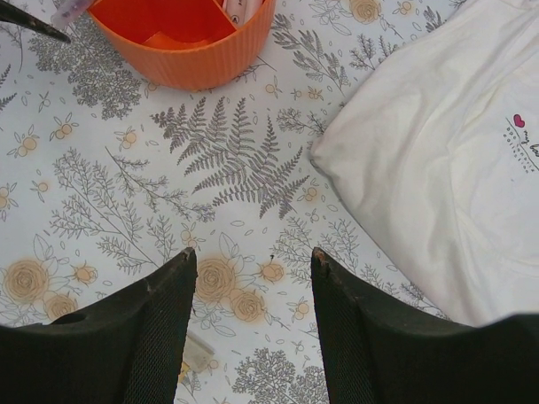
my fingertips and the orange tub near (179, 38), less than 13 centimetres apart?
No.

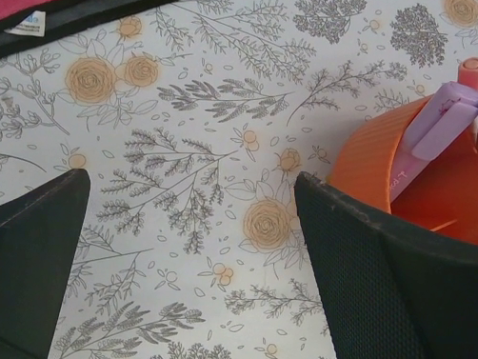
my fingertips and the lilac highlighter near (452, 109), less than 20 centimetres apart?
Yes.

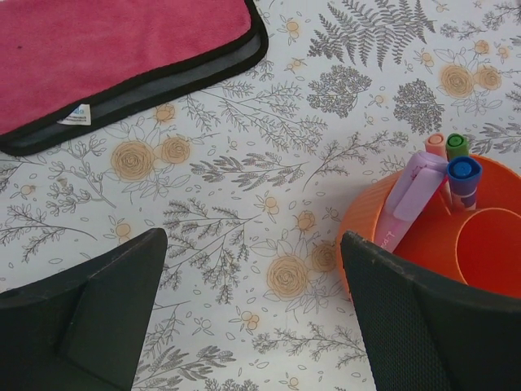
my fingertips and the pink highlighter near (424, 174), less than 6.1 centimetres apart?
No.

